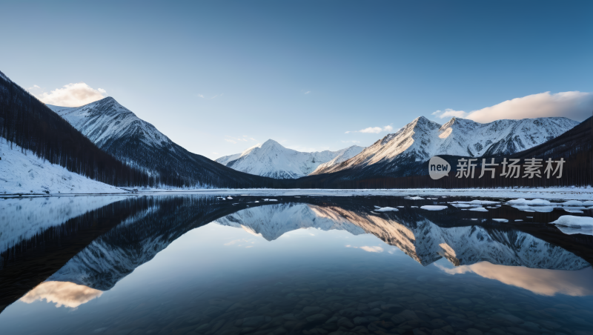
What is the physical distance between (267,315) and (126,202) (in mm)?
68724

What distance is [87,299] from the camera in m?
10.4

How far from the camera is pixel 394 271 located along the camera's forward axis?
45.2ft

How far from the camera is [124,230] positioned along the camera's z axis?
82.3 ft

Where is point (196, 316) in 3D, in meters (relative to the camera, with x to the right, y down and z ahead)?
(-3.28, 4.91, 8.72)

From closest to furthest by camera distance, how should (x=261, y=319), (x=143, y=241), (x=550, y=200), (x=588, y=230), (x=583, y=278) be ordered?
(x=261, y=319) < (x=583, y=278) < (x=143, y=241) < (x=588, y=230) < (x=550, y=200)

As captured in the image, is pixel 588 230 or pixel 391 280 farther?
pixel 588 230

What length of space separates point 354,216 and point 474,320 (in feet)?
97.2

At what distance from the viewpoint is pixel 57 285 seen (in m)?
11.5

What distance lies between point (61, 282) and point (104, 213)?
33.6 m

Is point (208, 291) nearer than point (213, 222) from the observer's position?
Yes

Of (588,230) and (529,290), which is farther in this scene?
(588,230)

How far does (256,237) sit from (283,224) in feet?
27.5

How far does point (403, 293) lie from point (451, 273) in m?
4.69

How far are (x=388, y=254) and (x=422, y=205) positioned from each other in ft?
139

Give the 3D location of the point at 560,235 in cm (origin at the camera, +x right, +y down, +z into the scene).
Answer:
(2235, 575, 2248)

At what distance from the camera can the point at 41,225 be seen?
2678cm

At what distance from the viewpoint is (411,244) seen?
19812 mm

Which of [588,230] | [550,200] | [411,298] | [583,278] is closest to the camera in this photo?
[411,298]

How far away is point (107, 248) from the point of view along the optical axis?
713 inches

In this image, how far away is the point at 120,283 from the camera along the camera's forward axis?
40.4 feet

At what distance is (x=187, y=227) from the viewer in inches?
1132

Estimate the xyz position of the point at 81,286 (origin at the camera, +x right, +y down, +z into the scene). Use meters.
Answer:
(-9.45, 5.24, 11.67)
